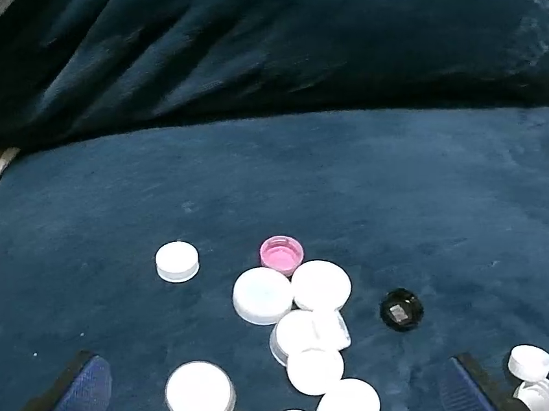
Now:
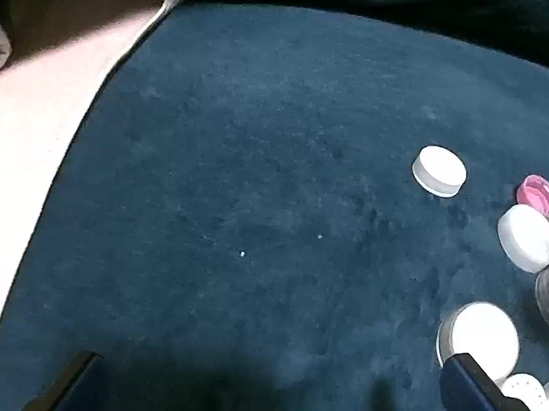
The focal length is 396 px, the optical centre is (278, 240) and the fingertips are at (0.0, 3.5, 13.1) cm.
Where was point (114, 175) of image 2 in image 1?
out of view
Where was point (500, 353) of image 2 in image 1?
[210, 399]
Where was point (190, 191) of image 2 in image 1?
[6, 318]
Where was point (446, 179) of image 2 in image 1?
[176, 269]
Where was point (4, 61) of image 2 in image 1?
out of view
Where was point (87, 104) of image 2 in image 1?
out of view
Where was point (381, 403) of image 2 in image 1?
out of view
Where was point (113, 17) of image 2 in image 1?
out of view
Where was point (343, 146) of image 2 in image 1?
[103, 262]
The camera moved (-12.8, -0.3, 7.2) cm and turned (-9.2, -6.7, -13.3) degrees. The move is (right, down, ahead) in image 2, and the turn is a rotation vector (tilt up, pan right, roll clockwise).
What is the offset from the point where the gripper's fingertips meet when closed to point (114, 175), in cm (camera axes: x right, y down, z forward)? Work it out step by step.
In image 1: out of view, so can't triangulate
Estimated depth ≈ 17.8 cm
Right of the camera ≈ -7.9 cm
Down from the camera ≈ -3.1 cm
Offset = (right, down, depth) − fingertips = (-7.9, -3.1, 17.8) − (0.0, 3.5, 13.1) = (-7.9, -6.6, 4.7) cm
Would the fingertips close on that exact spot? no
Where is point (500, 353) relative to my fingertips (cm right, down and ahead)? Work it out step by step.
In image 1: (210, 399)
Lens distortion: too large to triangulate
Estimated depth ≈ 15.2 cm
Right of the camera ≈ 10.0 cm
Down from the camera ≈ 5.1 cm
Offset = (right, down, depth) − fingertips = (10.0, 5.1, 15.2) − (0.0, 3.5, 13.1) = (10.0, 1.6, 2.1) cm
Would the fingertips close on that exact spot? no
